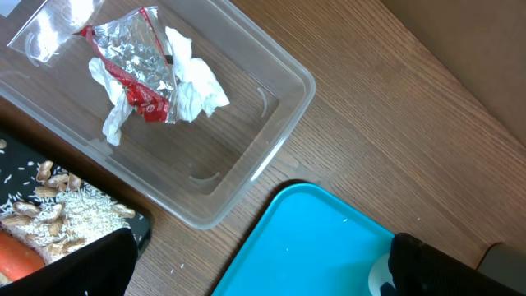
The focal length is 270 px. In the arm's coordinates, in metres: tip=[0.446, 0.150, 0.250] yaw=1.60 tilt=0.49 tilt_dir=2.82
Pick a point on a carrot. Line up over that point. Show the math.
Carrot: at (20, 260)
Going straight down, the gripper lands at: (226, 175)
Gap right in the image ≈ -0.220 m
Gap up in the image ≈ -0.089 m
Image right, in the arm's axes = (cos(yaw), sin(yaw)) = (cos(1.60), sin(1.60)) = (-0.029, 1.000)
Image up, in the arm's axes = (-sin(yaw), cos(yaw)) = (-1.000, -0.029)
Move = gap right * image right + gap up * image up = -0.220 * (-0.029, 1.000) + (-0.089) * (-1.000, -0.029) = (0.095, -0.217) m
New position = tip + move = (0.446, 0.150) + (0.095, -0.217) = (0.541, -0.067) m
Distance to move = sqrt(0.095^2 + (-0.217)^2) = 0.237 m
Lined up before moving (within 0.02 m)? 0.237 >= 0.02, so no
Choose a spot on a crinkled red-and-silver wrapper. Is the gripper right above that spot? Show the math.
Crinkled red-and-silver wrapper: at (128, 41)
Going straight down, the gripper lands at: (226, 175)
Gap right in the image ≈ -0.104 m
Gap up in the image ≈ 0.142 m
Image right, in the arm's axes = (cos(yaw), sin(yaw)) = (cos(1.60), sin(1.60)) = (-0.029, 1.000)
Image up, in the arm's axes = (-sin(yaw), cos(yaw)) = (-1.000, -0.029)
Move = gap right * image right + gap up * image up = -0.104 * (-0.029, 1.000) + 0.142 * (-1.000, -0.029) = (-0.139, -0.108) m
New position = tip + move = (0.446, 0.150) + (-0.139, -0.108) = (0.307, 0.042) m
Distance to move = sqrt((-0.139)^2 + (-0.108)^2) = 0.176 m
Lined up (within 0.02 m)? 0.176 >= 0.02, so no
